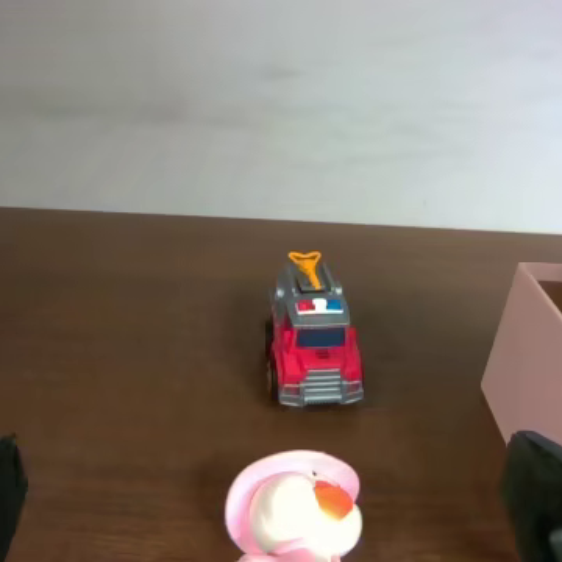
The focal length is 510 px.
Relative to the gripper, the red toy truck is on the right.
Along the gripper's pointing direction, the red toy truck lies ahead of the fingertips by 211 mm.
